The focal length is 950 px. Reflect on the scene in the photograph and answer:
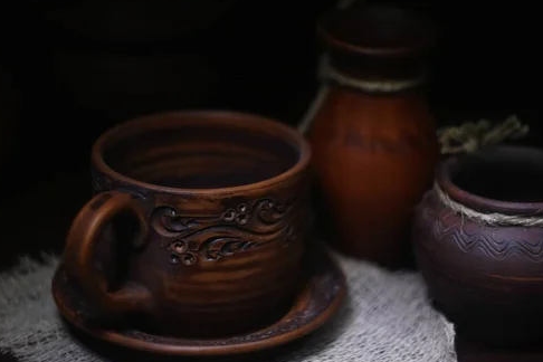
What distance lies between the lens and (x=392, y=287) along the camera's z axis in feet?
2.45

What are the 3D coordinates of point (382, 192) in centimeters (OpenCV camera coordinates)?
(9, 1, 74)

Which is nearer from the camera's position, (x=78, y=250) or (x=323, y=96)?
(x=78, y=250)

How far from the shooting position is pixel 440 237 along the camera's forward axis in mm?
661

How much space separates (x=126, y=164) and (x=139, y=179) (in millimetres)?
16

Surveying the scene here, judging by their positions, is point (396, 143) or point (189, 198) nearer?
point (189, 198)

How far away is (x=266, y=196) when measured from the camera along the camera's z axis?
63cm

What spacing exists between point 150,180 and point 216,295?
133 millimetres

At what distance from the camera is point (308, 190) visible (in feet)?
2.21

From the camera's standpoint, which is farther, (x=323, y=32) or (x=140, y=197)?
(x=323, y=32)

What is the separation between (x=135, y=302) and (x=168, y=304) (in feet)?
0.07

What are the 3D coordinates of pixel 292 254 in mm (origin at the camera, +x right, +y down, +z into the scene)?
(14, 51, 659)

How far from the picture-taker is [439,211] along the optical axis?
2.20 feet

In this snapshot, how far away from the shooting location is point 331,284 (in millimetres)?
711

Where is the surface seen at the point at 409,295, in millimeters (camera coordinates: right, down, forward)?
(107, 89, 736)

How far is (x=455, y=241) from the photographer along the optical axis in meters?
0.65

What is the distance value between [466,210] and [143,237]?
0.72ft

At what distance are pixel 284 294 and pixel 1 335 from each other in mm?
202

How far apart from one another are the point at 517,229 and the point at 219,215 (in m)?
0.20

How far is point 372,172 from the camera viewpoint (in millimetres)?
735

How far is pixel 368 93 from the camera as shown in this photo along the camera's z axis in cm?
74
